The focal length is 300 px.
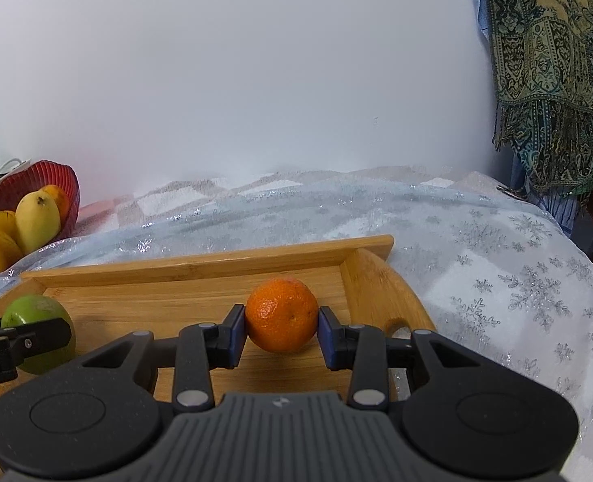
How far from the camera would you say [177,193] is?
1.481 feet

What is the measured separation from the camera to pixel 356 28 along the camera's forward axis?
0.379m

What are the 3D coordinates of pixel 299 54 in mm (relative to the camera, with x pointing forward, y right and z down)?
(405, 7, -288)

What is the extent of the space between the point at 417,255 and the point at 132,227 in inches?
11.96

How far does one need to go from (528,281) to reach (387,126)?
0.355 metres

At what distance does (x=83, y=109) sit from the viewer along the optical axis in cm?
42.1

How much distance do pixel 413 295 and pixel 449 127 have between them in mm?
442

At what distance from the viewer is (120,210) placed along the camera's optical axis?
0.415 meters

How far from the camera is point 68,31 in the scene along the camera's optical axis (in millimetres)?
329

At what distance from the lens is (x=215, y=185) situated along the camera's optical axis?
47.5 centimetres

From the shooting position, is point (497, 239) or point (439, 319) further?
point (497, 239)

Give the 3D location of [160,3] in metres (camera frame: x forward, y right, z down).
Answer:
(0.337, -0.213, -0.382)

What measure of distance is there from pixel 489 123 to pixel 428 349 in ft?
1.840

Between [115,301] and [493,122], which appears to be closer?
[115,301]

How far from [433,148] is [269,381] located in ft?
1.612

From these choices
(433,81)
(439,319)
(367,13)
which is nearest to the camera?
(439,319)

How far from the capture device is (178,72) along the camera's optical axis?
409 mm

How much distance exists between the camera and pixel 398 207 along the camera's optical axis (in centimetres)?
32.4

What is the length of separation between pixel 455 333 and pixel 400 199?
0.201 meters

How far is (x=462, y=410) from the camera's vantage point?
49 millimetres

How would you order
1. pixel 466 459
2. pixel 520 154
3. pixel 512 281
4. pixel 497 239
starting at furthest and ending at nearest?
1. pixel 520 154
2. pixel 497 239
3. pixel 512 281
4. pixel 466 459

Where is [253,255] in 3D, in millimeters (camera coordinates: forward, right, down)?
(225, -32, 11)

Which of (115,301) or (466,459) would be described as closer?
(466,459)
